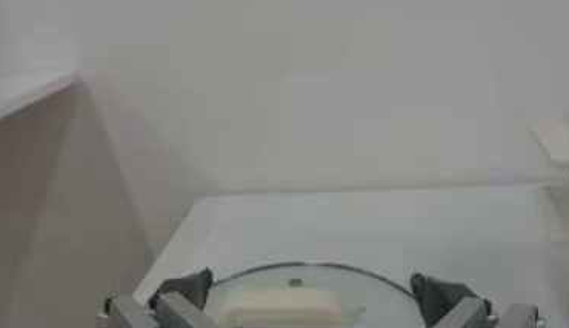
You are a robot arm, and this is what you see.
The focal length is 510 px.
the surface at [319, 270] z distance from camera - 558 millimetres.
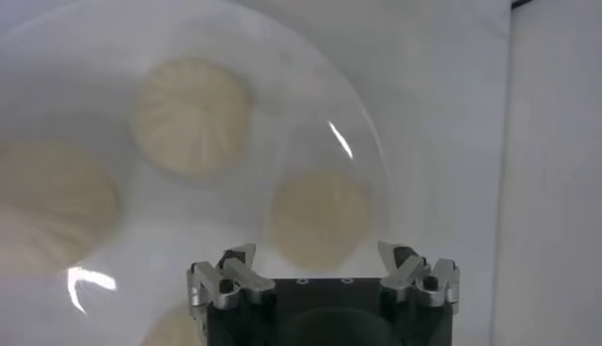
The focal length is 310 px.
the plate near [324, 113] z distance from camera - 272 millimetres.
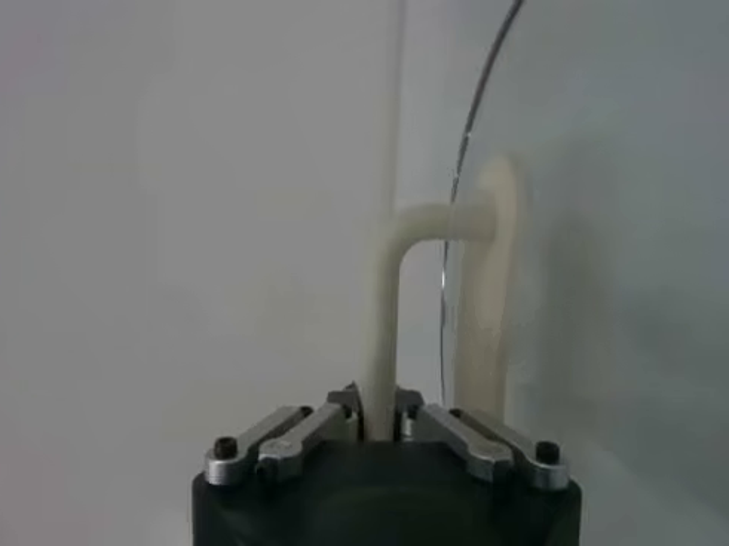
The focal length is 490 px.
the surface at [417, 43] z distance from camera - 431 millimetres.
